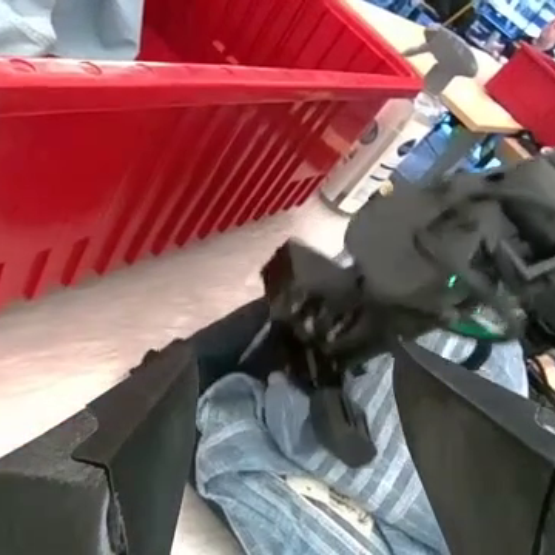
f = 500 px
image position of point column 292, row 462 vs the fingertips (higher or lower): lower
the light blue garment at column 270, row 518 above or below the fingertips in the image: below
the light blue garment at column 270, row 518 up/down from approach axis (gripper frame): down: 19 cm
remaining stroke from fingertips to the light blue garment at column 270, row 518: 15 cm
